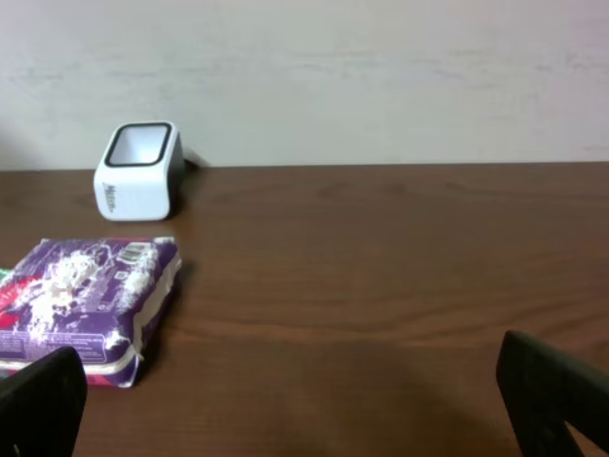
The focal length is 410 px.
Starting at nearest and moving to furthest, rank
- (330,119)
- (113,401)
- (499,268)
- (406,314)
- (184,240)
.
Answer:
(113,401)
(406,314)
(499,268)
(184,240)
(330,119)

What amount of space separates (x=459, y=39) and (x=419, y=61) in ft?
0.173

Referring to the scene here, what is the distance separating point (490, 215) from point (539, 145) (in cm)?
18.9

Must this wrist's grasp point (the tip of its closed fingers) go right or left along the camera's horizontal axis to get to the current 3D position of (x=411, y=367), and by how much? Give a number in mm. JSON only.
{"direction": "right", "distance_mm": 83}

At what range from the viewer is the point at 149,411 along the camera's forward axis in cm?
27.1

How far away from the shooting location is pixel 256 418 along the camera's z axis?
0.876 ft

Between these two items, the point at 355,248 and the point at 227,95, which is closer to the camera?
the point at 355,248

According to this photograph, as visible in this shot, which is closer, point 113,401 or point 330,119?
point 113,401

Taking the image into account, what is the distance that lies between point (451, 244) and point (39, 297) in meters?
0.374

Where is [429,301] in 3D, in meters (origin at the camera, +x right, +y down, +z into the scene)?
(0.107, 0.063, 0.360)

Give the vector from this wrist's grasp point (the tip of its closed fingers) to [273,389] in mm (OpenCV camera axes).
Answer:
(-16, 77, 191)

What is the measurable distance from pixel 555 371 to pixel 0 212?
2.043 ft

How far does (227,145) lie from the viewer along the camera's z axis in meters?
0.602

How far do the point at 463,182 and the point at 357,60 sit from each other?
21.2 cm

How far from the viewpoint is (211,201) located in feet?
1.732

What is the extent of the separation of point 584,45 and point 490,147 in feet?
0.513

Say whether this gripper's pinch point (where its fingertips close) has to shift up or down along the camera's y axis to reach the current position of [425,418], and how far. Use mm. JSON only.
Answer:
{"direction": "down", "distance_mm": 87}

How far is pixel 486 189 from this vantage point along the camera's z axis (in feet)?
1.758

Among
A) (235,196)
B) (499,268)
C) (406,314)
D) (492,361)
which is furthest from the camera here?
(235,196)

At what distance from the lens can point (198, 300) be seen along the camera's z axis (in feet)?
1.202

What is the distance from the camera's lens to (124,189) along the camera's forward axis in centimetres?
46.5

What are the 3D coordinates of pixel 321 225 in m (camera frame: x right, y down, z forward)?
(0.019, -0.004, 0.472)

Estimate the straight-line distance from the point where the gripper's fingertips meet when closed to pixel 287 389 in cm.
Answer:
20.6

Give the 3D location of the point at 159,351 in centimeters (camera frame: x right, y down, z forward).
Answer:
(-11.4, 9.6, 31.6)

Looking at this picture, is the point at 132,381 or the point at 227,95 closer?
the point at 132,381

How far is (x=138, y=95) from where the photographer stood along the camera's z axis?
0.568m

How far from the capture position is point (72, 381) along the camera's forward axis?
0.290 feet
